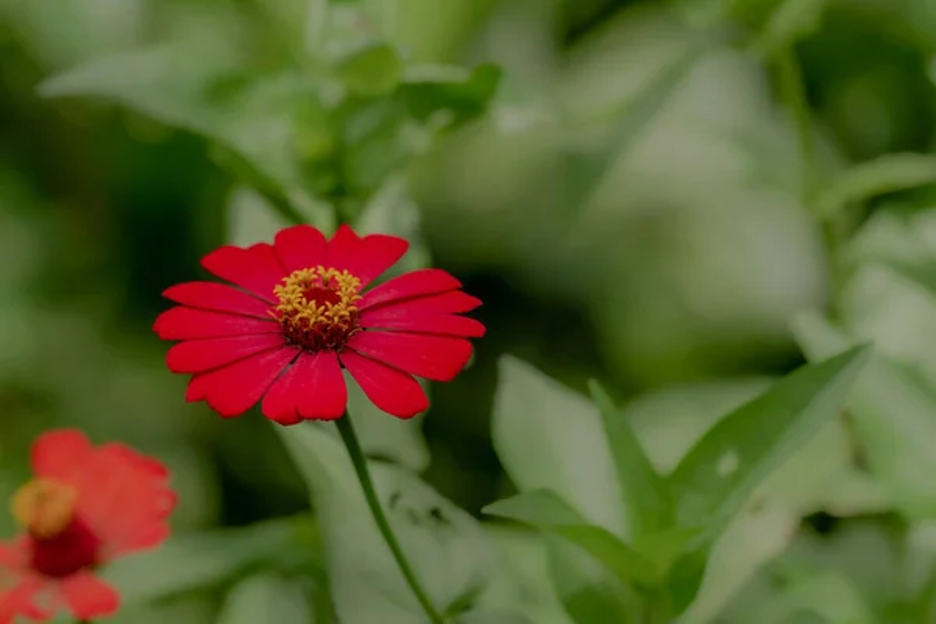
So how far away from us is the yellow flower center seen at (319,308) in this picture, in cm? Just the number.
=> 29.9
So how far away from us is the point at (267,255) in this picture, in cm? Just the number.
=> 31.3
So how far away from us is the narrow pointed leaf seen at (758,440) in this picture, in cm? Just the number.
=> 31.4
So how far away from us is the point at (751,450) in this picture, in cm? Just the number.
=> 31.6
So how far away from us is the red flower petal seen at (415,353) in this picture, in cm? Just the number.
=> 28.7
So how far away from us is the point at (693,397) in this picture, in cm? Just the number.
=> 44.0
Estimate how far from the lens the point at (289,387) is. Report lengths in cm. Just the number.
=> 27.9
